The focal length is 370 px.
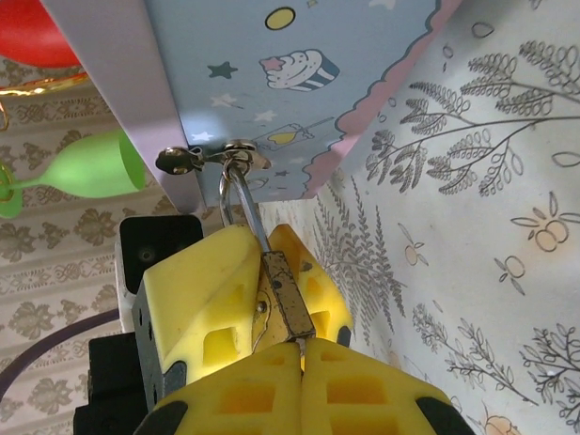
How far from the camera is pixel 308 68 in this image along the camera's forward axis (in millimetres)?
92

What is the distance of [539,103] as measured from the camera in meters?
0.075

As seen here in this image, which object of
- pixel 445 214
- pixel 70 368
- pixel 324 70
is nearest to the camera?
pixel 324 70

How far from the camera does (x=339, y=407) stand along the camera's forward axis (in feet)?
0.198

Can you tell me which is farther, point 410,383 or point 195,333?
point 195,333

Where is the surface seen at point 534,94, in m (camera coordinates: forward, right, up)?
(0.075, 0.051, 0.026)

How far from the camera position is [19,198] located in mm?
489

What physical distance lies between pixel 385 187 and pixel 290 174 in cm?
4.3

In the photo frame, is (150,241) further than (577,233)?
Yes

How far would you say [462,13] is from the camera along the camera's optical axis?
0.090 metres

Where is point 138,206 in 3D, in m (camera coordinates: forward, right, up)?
(0.677, -0.278, 0.021)

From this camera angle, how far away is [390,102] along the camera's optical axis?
13.3cm

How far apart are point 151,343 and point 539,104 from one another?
0.372 feet

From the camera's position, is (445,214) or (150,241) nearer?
(445,214)

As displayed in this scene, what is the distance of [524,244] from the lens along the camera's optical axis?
86 mm

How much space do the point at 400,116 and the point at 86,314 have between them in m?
0.709

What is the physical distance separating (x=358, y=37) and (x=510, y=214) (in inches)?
2.20

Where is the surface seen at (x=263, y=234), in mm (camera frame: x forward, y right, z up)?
(106, -8, -5)

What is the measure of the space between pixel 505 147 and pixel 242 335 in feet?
0.270

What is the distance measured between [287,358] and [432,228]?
0.071 m

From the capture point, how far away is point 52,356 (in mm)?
661

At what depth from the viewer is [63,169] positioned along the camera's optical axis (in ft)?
1.462

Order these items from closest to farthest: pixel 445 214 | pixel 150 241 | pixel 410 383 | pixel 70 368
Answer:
pixel 410 383, pixel 445 214, pixel 150 241, pixel 70 368
